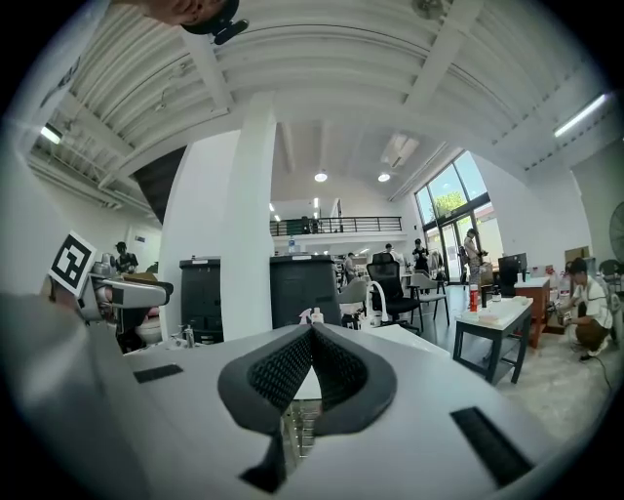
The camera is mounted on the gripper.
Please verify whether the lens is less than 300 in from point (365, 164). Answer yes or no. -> Yes
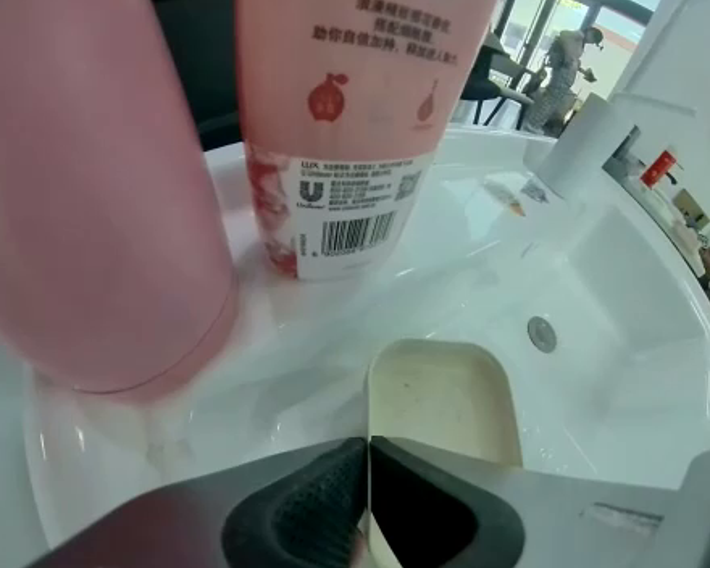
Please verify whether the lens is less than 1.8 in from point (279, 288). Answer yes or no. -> No
